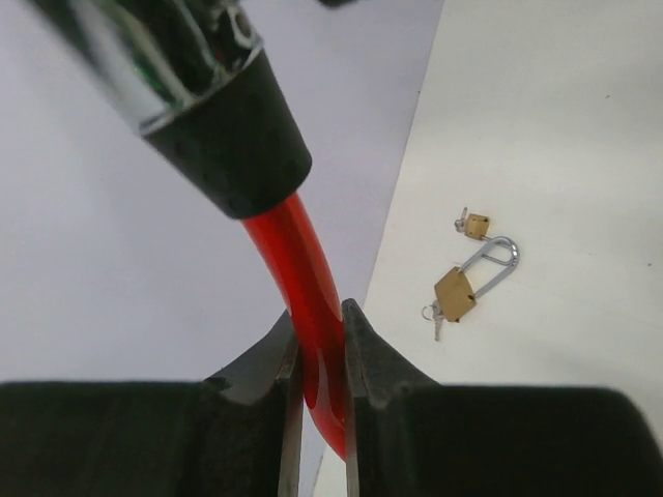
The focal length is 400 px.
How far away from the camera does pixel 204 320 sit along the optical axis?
1.950 feet

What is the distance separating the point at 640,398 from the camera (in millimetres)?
327

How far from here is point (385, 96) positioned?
65.4cm

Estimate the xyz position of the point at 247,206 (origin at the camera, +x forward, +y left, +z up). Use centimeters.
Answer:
(7.4, 1.6, 0.9)

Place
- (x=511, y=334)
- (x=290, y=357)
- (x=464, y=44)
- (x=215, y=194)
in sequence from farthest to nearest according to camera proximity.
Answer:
(x=464, y=44), (x=511, y=334), (x=290, y=357), (x=215, y=194)

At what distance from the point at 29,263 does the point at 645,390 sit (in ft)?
2.133

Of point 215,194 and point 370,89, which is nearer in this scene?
point 215,194

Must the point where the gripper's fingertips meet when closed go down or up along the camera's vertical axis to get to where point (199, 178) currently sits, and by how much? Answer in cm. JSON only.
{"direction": "up", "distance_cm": 3.2}

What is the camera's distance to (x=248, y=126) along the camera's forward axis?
65 mm

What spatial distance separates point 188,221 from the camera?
557 millimetres

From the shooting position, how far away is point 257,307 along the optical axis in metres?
0.626

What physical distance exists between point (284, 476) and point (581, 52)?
0.517m

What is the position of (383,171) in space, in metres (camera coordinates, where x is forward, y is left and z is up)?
(0.680, -0.084, 0.141)

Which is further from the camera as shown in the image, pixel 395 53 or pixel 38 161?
pixel 395 53

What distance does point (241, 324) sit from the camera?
621 millimetres

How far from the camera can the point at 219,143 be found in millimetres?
65

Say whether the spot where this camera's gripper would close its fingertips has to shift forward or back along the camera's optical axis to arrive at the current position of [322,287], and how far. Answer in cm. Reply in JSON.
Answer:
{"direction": "back", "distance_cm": 5.6}

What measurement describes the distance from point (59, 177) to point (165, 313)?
217 millimetres

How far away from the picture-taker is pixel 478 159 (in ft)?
1.749

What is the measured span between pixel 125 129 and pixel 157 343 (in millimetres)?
292

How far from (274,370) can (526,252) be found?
16.87 inches

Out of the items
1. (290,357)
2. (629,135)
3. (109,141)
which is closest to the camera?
(290,357)

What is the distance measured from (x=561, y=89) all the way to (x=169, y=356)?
0.608 meters

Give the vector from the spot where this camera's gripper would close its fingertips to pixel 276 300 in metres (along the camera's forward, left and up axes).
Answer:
(0.487, 0.087, -0.054)

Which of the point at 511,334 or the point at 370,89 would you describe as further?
the point at 370,89

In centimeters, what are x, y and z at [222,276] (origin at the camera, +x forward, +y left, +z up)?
(59.3, 16.4, -3.3)

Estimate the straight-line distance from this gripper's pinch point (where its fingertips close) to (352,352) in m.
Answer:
0.055
